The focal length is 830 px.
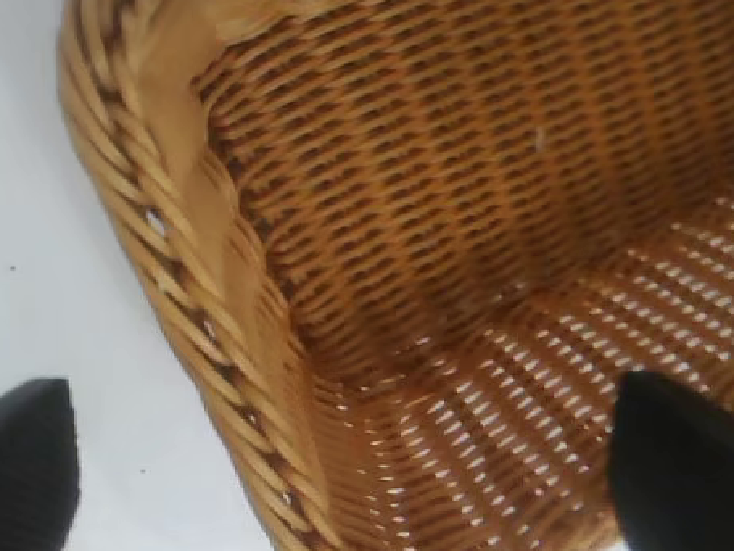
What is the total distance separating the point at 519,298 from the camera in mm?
297

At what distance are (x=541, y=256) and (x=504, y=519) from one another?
0.102 m

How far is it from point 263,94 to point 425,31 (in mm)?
55

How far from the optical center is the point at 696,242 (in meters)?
0.307

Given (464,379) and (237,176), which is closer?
(237,176)

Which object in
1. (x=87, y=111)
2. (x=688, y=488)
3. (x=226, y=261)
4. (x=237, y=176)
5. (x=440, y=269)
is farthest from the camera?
(x=440, y=269)

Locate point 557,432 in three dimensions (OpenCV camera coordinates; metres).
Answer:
(0.057, 0.047, 0.253)

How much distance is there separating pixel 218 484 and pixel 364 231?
0.101 metres

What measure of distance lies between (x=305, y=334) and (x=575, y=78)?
0.406ft

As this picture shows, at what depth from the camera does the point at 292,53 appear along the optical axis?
0.787ft

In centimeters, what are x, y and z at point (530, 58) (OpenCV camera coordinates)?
(5.3, -7.1, 27.4)

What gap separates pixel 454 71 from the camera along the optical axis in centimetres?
26.4

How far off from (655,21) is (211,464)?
212mm

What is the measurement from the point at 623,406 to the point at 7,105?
19.2 cm

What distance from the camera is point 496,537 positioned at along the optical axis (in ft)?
0.748

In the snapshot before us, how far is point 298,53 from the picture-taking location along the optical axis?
242mm

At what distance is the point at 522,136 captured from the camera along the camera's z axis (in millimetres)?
279

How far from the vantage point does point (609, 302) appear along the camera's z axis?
0.294 m

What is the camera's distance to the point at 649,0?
281mm

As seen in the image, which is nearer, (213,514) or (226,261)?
(226,261)

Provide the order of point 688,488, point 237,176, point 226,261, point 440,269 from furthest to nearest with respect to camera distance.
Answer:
1. point 440,269
2. point 237,176
3. point 226,261
4. point 688,488

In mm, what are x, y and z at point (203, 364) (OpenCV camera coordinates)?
(-33, 18, 169)
